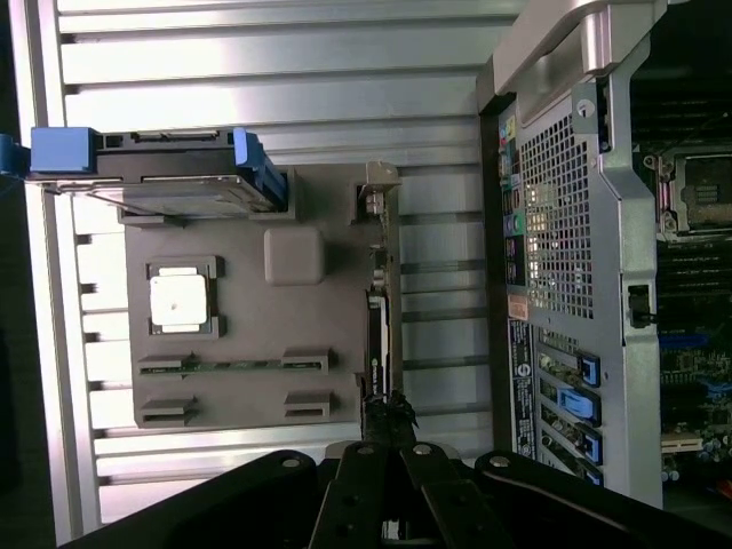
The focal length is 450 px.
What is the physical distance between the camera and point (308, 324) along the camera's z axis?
36.4cm

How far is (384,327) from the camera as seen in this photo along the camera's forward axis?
0.946 feet

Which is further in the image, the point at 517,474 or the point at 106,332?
the point at 106,332

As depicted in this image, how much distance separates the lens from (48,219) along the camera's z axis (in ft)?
1.19

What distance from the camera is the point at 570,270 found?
25.2 cm

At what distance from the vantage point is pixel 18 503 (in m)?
1.29

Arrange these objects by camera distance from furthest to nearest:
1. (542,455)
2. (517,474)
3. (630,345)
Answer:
(542,455)
(630,345)
(517,474)

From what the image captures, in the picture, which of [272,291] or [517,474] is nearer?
[517,474]

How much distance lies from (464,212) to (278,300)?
0.17 metres

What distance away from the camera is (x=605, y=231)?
0.21m

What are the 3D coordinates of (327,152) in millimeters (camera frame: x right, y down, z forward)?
(-30, -103, 365)

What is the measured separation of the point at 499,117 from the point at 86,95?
0.33 metres

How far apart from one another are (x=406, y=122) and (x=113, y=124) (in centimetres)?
23.7

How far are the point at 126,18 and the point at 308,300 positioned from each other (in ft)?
0.89

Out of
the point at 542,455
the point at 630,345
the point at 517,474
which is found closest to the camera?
the point at 517,474

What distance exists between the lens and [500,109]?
1.102ft

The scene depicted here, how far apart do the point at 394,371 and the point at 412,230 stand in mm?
125

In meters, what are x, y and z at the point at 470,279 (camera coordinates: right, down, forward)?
(0.087, 0.000, 0.371)

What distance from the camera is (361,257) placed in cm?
36.3

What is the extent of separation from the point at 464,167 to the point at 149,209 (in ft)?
0.79

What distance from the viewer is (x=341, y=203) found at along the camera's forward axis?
36.0 centimetres

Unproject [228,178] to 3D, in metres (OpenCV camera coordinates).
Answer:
(-0.064, -0.047, 0.212)

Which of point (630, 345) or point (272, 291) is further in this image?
point (272, 291)
